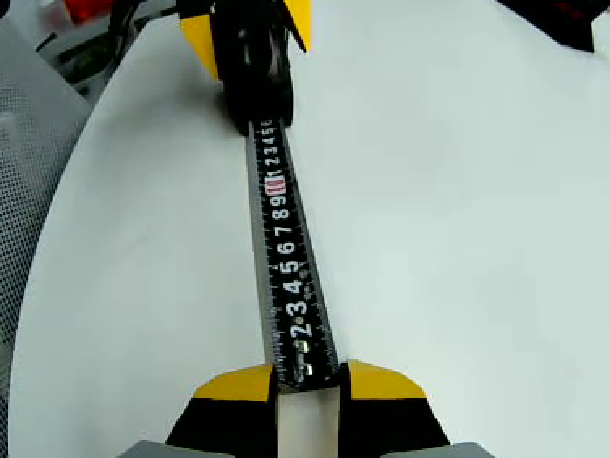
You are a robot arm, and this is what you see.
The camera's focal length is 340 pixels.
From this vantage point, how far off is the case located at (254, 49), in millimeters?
Roughly 186 mm from the viewpoint.
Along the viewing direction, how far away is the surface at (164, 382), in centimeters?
It's about 12.9 cm away.
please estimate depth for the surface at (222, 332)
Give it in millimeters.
Approximately 143 mm.
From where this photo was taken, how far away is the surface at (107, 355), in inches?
Looks like 5.4 in.
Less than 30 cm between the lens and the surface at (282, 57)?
yes
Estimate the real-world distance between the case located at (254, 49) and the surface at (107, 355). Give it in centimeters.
Around 18.8 cm.
